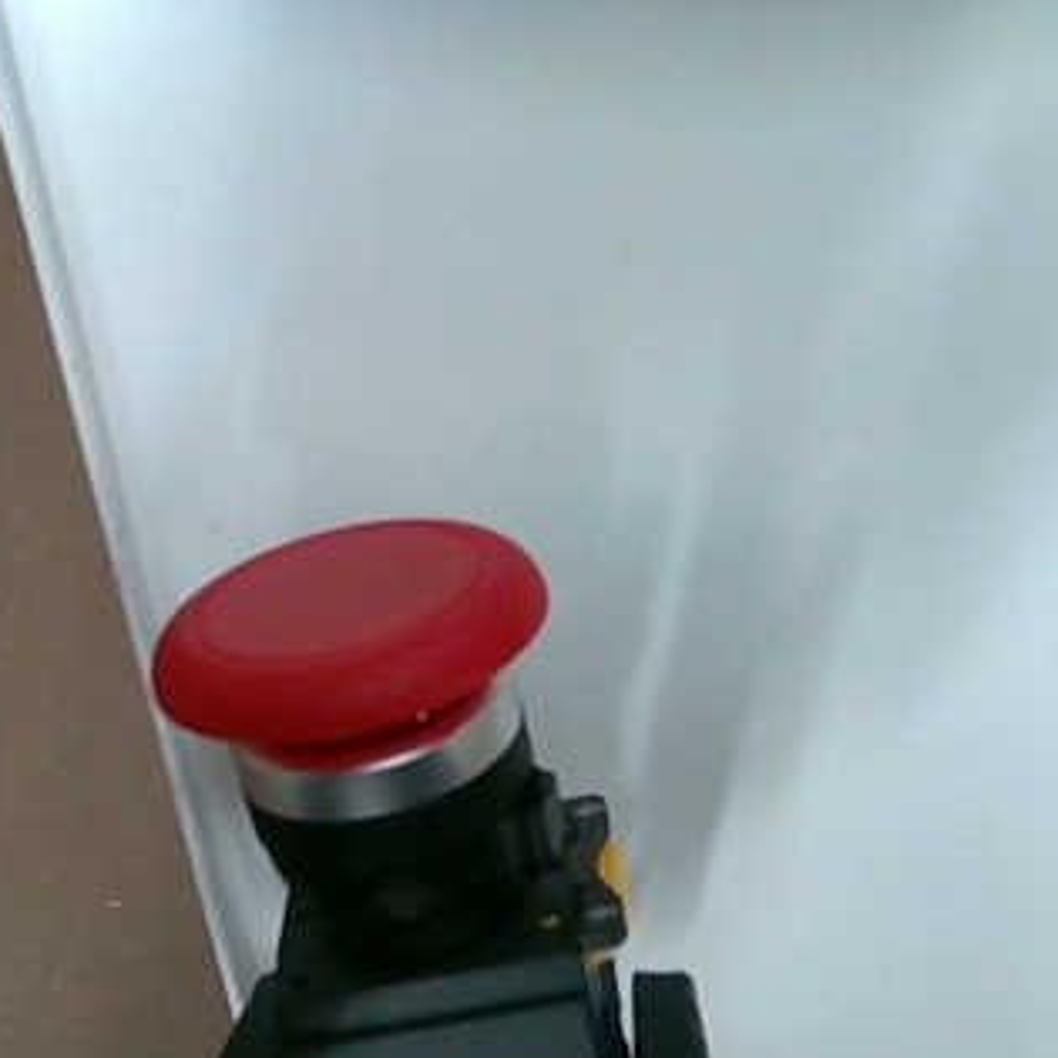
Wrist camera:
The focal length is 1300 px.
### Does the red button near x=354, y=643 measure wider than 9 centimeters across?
no

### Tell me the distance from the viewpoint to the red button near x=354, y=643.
about 13.1 centimeters

